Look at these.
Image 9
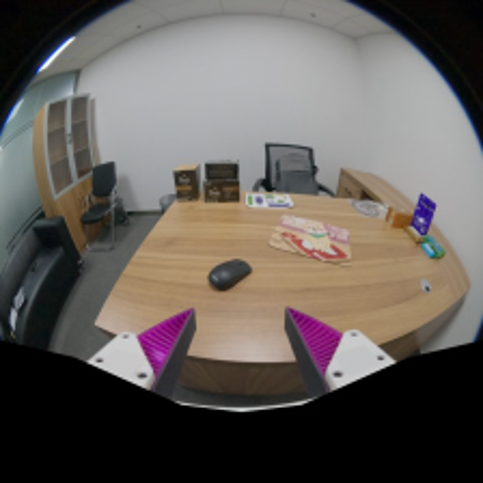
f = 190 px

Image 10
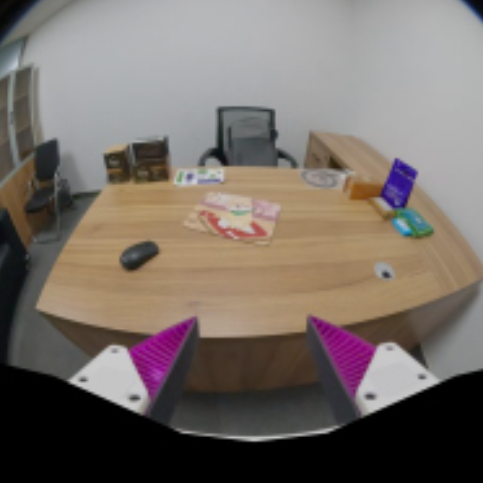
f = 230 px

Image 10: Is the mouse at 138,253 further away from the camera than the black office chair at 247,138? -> No.
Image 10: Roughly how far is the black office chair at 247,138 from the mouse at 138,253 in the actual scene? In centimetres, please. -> Looks like 116.3 centimeters.
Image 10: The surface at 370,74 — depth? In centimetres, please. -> Looks like 121.7 centimeters.
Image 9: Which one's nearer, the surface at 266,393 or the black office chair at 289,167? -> The surface at 266,393 is closer to the camera.
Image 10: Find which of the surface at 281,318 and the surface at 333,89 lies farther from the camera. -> The surface at 333,89, I'd say.
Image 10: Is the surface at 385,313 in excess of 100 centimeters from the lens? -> No.
